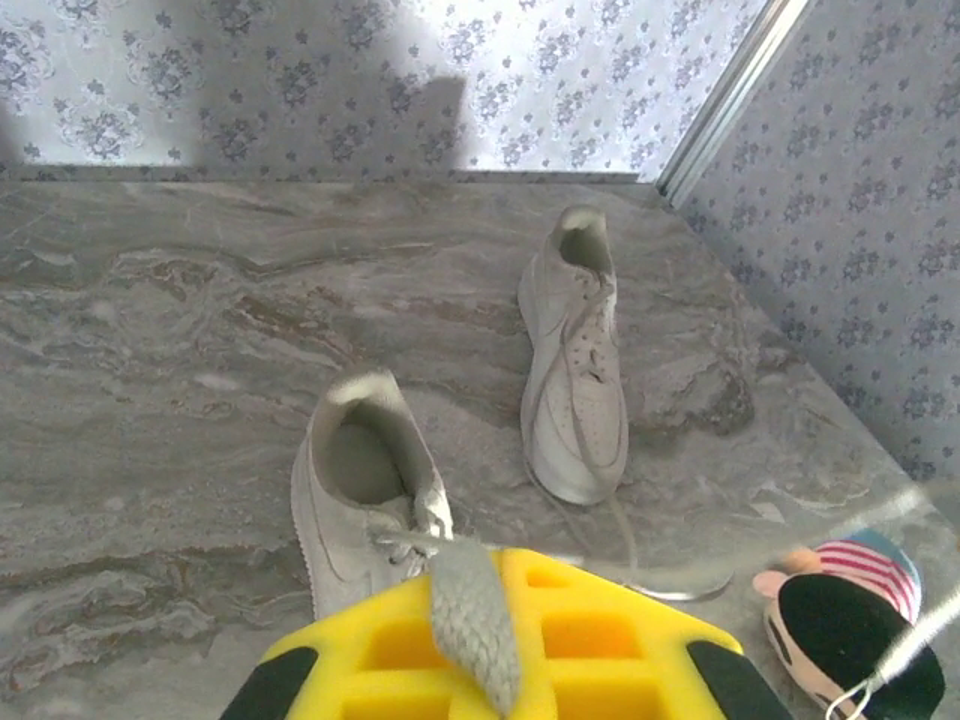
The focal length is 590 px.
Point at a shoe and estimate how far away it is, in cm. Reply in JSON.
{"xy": [575, 405], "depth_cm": 47.6}
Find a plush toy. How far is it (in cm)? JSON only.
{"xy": [845, 599], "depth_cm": 42.2}
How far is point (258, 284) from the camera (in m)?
0.534
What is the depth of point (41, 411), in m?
0.400
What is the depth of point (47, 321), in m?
0.443
